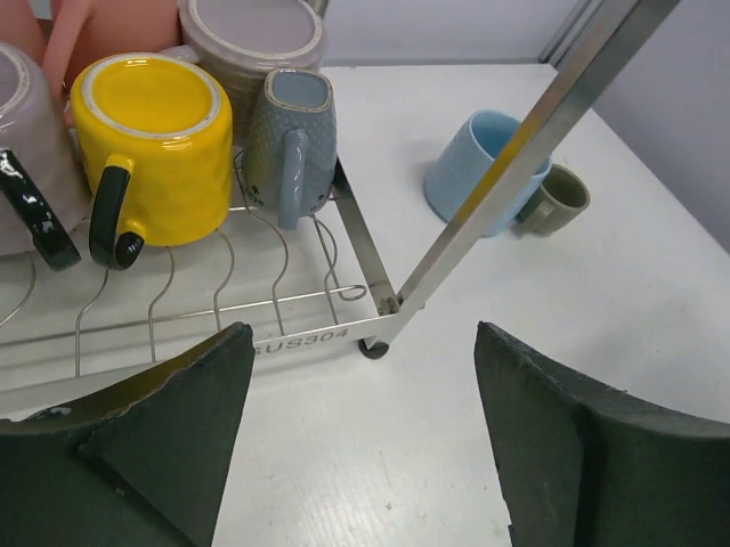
how far away is the mug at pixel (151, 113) from the gripper's fingertips in x, y and z? use mm and camera axes x right, y down, z forward, measuring from the fingertips.
(-115, -107, 89)
